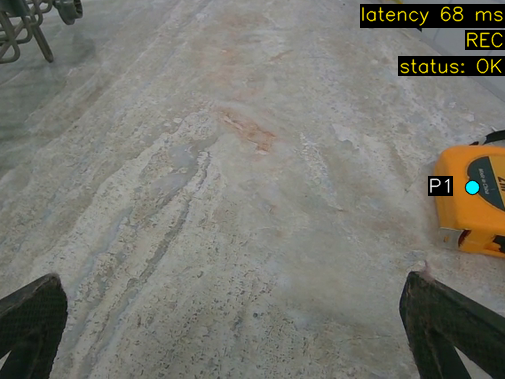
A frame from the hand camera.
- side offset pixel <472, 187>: 11 centimeters to the right
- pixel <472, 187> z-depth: 16 centimeters
